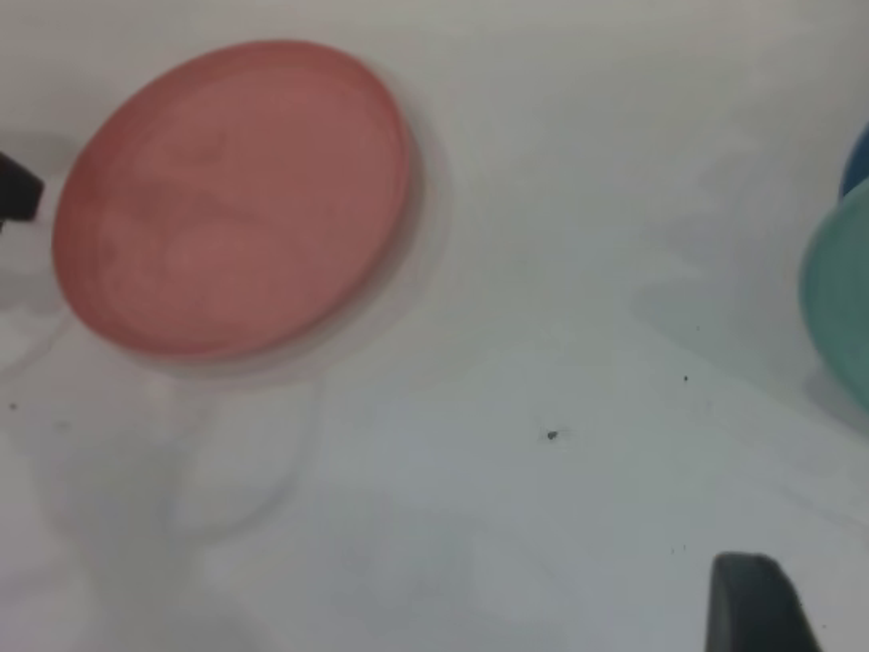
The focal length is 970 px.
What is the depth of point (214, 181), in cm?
52.9
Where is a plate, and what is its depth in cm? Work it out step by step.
Position in the image: (232, 190)
Endpoints: (76, 315), (388, 92)
Size in pixels = sqrt((388 - 76)**2 + (315 - 92)**2) = 384 px
Actual size ~ 19.7 cm
Distance from the camera = focal length * actual size / size in pixels = 970 * 19.7 / 384 = 49.8 cm
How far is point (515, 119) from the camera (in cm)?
51.0
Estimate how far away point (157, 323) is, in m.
0.49
